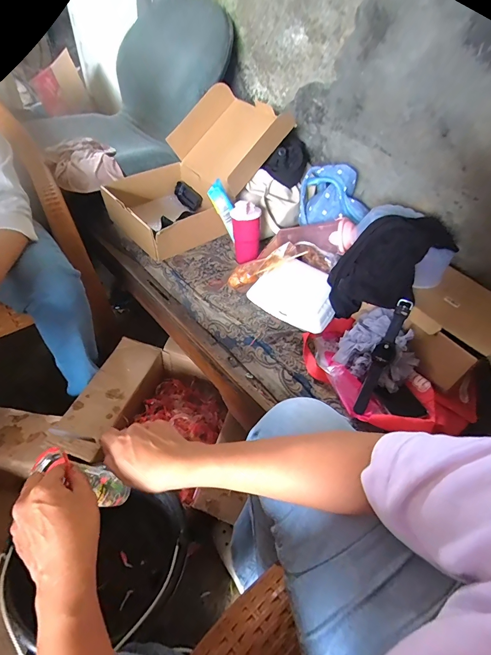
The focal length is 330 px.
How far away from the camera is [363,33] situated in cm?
69.9

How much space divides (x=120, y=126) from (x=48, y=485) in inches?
46.20

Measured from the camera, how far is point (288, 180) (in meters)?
0.889

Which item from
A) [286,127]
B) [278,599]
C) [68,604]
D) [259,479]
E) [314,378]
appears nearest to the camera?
[68,604]

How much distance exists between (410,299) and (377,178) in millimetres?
388

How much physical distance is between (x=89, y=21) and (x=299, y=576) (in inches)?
77.82

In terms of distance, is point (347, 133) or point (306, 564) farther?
point (347, 133)

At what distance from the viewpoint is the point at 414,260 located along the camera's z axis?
2.119 ft

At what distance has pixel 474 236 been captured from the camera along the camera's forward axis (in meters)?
0.787

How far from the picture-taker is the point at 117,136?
3.677 feet

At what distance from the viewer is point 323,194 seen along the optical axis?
82.4 centimetres

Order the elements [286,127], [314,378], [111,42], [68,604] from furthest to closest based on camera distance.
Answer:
[111,42], [286,127], [314,378], [68,604]

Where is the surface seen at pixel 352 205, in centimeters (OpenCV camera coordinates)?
(27.0, -30.8, 84.6)

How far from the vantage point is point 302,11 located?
78.3 centimetres

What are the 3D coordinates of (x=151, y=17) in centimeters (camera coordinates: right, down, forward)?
(-26.6, -87.8, 94.9)

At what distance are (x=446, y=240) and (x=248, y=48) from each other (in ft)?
2.591

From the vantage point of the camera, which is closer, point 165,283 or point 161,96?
point 165,283

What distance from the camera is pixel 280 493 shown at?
36.5 cm

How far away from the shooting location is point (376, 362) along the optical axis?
0.629 m

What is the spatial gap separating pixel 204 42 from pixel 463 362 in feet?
3.243

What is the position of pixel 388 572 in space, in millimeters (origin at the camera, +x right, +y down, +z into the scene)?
(149, 256, 349)

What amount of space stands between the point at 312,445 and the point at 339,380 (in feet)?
0.858

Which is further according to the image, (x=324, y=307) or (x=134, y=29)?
(x=134, y=29)
